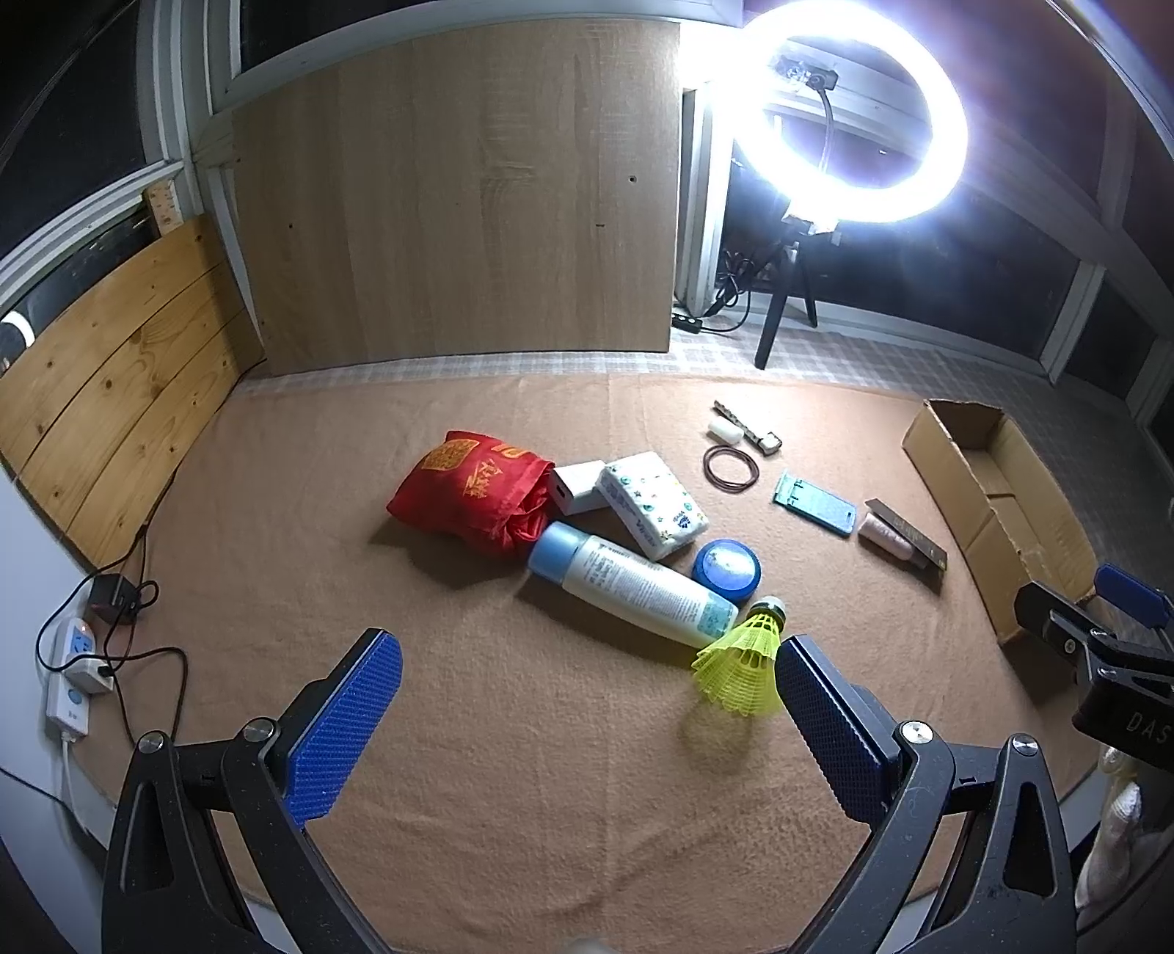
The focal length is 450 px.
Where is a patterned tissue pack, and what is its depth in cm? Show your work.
Location: (654, 503)
Opposite edges: (616, 460), (685, 546)
Size in the image = sqrt((685 - 616)**2 + (546 - 460)**2) = 110 px
Real size ~ 7.9 cm
Depth = focal length * real size / size in the image = 450 * 7.9 / 110 = 32.3 cm
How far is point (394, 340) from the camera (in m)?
0.503
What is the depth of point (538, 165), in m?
0.378
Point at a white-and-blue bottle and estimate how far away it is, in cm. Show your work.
Location: (632, 584)
Opposite edges: (618, 618), (645, 558)
Size in the image = sqrt((645 - 618)**2 + (618 - 558)**2) = 66 px
Real size ~ 4.4 cm
Depth = focal length * real size / size in the image = 450 * 4.4 / 66 = 30.0 cm
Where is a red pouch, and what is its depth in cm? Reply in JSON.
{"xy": [470, 489], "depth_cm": 31.5}
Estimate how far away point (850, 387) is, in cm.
48.0
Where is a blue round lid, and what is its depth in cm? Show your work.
Location: (727, 569)
Opposite edges: (698, 549), (758, 586)
Size in the image = sqrt((758 - 698)**2 + (586 - 549)**2) = 70 px
Real size ~ 5.1 cm
Depth = focal length * real size / size in the image = 450 * 5.1 / 70 = 32.8 cm
